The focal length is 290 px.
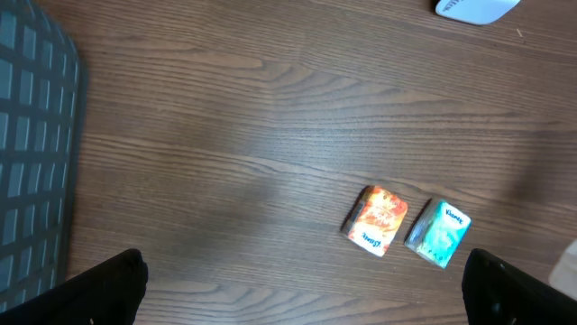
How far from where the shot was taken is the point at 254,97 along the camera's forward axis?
368 mm

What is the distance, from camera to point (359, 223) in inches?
13.83

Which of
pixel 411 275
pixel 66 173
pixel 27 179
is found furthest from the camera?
pixel 411 275

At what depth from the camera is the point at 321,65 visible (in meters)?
0.380

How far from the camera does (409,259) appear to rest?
394 mm

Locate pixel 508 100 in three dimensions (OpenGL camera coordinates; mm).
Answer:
(315, 90, -418)

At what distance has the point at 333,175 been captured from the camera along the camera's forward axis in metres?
0.381

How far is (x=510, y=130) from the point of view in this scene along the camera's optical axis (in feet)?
1.369

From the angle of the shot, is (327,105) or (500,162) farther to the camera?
(500,162)

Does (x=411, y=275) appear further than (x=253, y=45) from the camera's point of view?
Yes

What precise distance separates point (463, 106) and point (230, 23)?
33.5cm

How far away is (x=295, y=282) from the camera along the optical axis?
14.68 inches

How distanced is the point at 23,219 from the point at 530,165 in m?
0.605

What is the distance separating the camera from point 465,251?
40.5 cm

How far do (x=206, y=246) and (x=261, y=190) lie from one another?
0.096 meters

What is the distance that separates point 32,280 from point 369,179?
37.5 centimetres

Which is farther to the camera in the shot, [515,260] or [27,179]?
[515,260]

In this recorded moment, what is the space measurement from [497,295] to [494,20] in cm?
44.5

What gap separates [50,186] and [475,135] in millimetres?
517

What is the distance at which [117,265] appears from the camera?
0.270 feet

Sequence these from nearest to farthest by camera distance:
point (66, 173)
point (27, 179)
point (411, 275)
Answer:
1. point (27, 179)
2. point (66, 173)
3. point (411, 275)

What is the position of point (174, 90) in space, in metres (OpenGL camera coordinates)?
(-0.140, 0.088, -0.355)

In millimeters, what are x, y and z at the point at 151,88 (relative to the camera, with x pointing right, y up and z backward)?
(-166, 89, -351)
